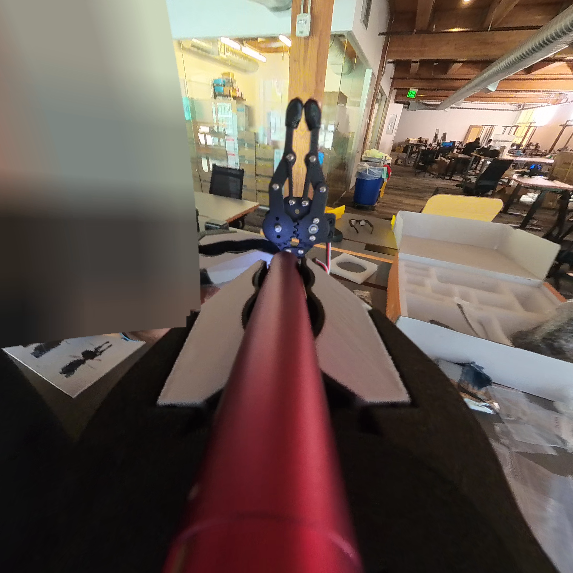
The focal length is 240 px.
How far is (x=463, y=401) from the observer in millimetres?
63

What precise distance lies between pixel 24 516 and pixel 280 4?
171.25 inches

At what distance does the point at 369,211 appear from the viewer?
4.880m

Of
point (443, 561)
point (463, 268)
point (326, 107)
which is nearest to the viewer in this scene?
point (443, 561)

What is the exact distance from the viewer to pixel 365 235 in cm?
167.8

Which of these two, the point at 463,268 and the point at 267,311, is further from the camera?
the point at 463,268

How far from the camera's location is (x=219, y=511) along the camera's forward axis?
4.2 cm

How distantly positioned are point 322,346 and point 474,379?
0.460 m

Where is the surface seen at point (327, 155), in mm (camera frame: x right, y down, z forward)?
(647, -2045, 3765)

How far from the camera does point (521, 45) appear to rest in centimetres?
397.9

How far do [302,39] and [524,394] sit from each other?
2.848 metres

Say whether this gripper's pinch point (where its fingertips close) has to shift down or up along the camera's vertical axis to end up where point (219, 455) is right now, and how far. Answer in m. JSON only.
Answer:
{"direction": "down", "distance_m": 0.049}

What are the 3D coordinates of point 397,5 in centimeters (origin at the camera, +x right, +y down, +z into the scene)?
(221.0, -557.1, 476.6)

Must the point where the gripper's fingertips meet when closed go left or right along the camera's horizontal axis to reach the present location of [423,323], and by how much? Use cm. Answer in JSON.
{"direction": "right", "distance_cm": 23.8}

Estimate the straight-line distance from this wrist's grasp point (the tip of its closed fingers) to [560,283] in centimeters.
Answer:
410.2

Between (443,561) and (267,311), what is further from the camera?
(267,311)

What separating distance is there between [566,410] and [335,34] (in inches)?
172.10

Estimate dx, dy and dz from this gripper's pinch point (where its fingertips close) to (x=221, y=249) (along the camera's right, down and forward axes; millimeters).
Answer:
(-63, -22, 85)

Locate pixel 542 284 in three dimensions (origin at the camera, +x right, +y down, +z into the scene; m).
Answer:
(0.600, -0.005, 0.564)

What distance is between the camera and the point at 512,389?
404mm

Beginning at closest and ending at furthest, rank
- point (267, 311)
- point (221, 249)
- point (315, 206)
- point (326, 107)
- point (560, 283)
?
point (267, 311), point (315, 206), point (221, 249), point (560, 283), point (326, 107)

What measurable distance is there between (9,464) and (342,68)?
4456mm

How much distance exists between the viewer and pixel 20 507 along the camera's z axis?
225 mm

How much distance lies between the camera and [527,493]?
0.295 meters

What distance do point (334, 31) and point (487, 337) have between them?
4.212 metres

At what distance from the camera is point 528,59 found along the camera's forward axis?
154.81 inches
